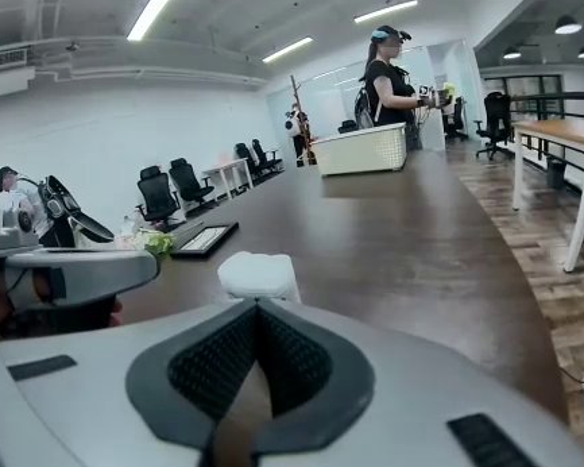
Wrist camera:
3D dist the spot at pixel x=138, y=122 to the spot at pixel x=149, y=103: 0.468m
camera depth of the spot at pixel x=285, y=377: 0.091m
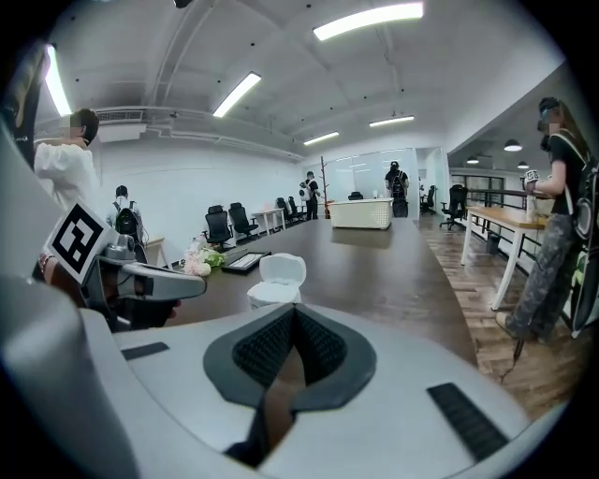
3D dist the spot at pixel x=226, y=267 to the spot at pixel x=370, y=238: 0.564m
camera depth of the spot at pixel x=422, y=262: 0.301m
